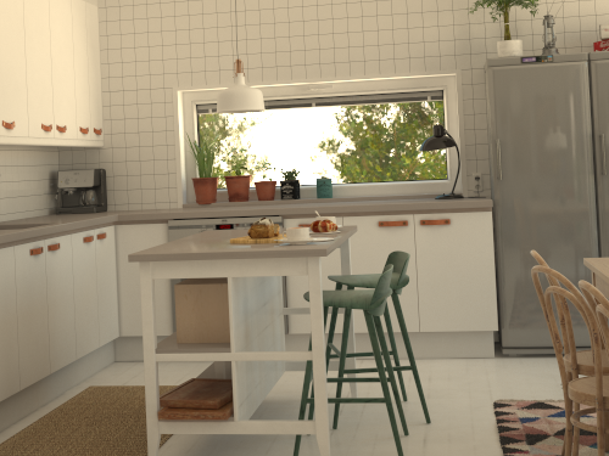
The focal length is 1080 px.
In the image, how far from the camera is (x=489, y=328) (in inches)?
254

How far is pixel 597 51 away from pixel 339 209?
68.8 inches

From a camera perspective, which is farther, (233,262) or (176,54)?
(176,54)

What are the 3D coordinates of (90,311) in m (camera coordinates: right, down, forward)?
(-1.23, 0.48, 6.20)

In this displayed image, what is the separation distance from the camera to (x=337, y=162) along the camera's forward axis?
7.23 meters

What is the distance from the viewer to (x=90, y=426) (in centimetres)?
510

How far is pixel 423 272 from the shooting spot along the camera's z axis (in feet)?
21.2

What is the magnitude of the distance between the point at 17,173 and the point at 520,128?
120 inches

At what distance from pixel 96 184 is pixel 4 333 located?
2.23m

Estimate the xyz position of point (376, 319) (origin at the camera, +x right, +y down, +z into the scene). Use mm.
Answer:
(305, 385, 4681)

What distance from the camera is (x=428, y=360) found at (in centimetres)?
651

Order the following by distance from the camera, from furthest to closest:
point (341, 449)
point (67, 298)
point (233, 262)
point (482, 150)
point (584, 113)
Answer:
point (482, 150) > point (584, 113) > point (67, 298) > point (341, 449) > point (233, 262)

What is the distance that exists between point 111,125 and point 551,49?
2.90 meters

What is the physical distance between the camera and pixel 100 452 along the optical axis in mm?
4629

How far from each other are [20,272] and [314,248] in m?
1.73

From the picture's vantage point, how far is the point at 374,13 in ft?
22.8

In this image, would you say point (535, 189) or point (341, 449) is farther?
point (535, 189)

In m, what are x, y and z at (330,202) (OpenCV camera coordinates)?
(0.17, -0.17, 7.07)

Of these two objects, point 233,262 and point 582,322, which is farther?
point 582,322

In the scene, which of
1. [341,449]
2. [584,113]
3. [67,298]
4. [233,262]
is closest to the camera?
[233,262]

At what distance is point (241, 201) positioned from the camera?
23.5 feet

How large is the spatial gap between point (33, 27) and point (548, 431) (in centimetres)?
349

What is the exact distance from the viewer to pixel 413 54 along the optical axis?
273 inches
